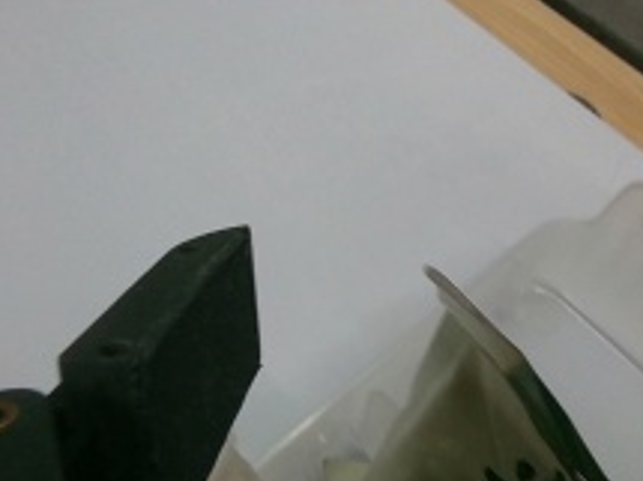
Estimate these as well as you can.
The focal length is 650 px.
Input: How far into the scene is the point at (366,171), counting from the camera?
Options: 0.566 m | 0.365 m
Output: 0.365 m
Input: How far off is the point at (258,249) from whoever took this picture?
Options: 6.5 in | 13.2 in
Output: 13.2 in
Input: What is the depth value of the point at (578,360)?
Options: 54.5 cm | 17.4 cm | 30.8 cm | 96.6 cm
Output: 30.8 cm
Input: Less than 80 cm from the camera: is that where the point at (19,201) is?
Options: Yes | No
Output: Yes
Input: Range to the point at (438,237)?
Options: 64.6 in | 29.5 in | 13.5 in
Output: 13.5 in
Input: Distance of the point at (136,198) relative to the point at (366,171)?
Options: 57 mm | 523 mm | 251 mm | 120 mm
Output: 120 mm
